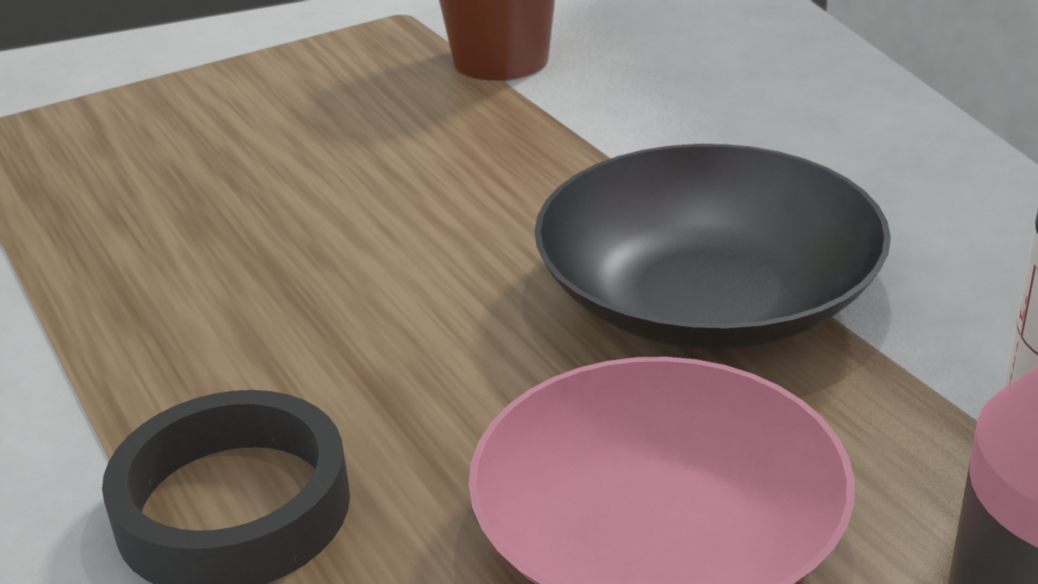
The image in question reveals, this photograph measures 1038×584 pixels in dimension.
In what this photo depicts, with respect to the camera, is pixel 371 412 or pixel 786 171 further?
pixel 786 171

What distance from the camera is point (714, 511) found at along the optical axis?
537 millimetres

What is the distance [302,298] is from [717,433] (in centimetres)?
23.2

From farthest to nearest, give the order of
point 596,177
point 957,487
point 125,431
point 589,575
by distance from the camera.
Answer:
point 596,177 → point 125,431 → point 957,487 → point 589,575

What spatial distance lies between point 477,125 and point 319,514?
1.193ft

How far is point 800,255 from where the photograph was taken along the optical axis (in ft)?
2.23

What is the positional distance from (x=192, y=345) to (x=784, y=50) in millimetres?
456

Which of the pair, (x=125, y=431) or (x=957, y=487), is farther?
(x=125, y=431)

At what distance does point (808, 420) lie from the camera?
1.776 feet

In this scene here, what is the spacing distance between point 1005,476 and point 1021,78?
62.3 centimetres

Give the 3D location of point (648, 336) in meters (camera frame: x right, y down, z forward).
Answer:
(0.057, 0.020, 0.602)

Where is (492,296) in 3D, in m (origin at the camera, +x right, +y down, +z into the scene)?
(-0.013, 0.002, 0.678)

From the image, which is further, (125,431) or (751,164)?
(751,164)

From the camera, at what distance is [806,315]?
0.58m

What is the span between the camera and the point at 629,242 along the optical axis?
69.8 cm

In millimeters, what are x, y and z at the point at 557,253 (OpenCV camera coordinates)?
(19, -19, 660)

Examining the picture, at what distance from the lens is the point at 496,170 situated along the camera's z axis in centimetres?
78.5

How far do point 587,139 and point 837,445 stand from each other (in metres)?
0.34

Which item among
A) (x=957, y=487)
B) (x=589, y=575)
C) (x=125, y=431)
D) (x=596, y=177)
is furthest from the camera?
(x=596, y=177)

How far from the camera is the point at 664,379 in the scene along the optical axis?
57.5cm

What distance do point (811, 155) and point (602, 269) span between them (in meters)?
0.18

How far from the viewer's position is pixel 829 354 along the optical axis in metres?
0.62

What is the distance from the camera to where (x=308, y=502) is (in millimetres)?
523
